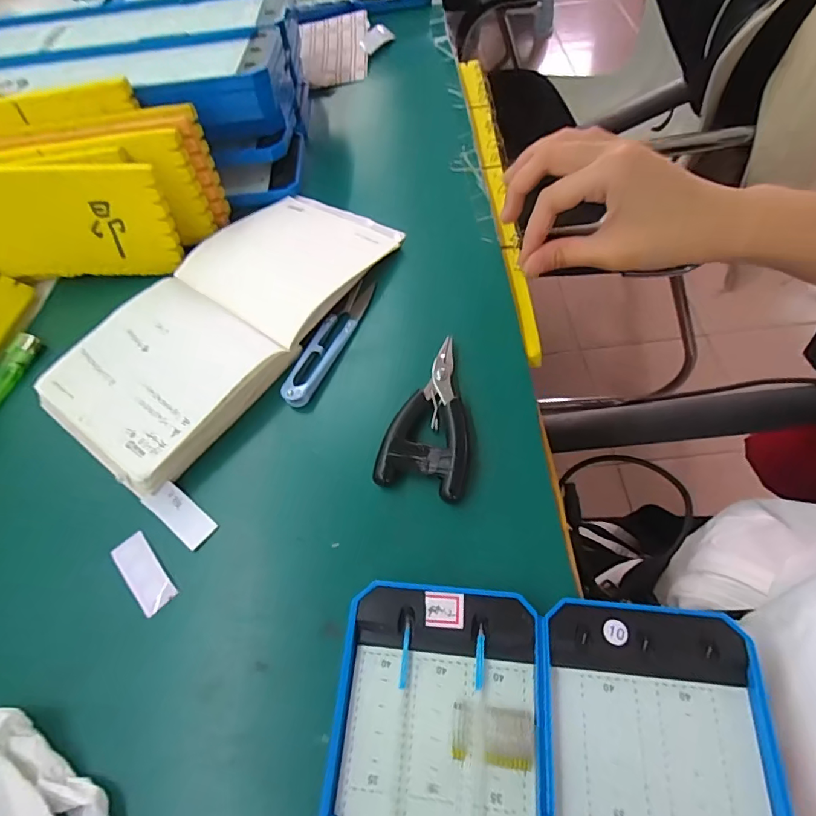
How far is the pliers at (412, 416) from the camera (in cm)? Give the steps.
Opposite edges: (451, 336), (417, 474)
True size across the line of sight ≈ 8.2 cm
Size in pixels = √((451 - 417)² + (474 - 336)²) = 142 px
Focal length ≈ 480 px
Depth = focal length · true size / size in pixels = 480 · 8.2 / 142 = 27.7 cm
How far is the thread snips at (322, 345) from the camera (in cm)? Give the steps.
Opposite edges: (371, 280), (290, 406)
True size across the line of sight ≈ 10.0 cm
Size in pixels = √((371 - 290)² + (406 - 280)²) = 150 px
Depth = focal length · true size / size in pixels = 480 · 10.0 / 150 = 32.0 cm
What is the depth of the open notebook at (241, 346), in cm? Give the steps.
Opposite edges: (97, 460), (346, 210)
True size across the line of sight ≈ 24.4 cm
Size in pixels = √((346 - 97)² + (460 - 210)²) = 353 px
Depth = focal length · true size / size in pixels = 480 · 24.4 / 353 = 33.2 cm
